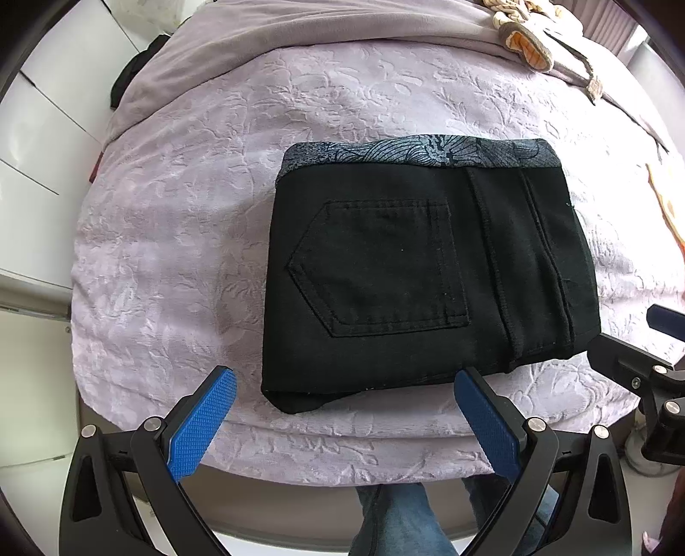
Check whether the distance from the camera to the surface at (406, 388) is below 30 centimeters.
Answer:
yes
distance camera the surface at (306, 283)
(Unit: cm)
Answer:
17.2 centimeters
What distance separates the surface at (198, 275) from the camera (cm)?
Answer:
23.4 centimeters
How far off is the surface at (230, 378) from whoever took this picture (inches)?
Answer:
4.2 inches
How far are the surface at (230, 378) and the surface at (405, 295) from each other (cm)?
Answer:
11.6 centimeters
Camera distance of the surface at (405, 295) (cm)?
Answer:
16.9 centimeters
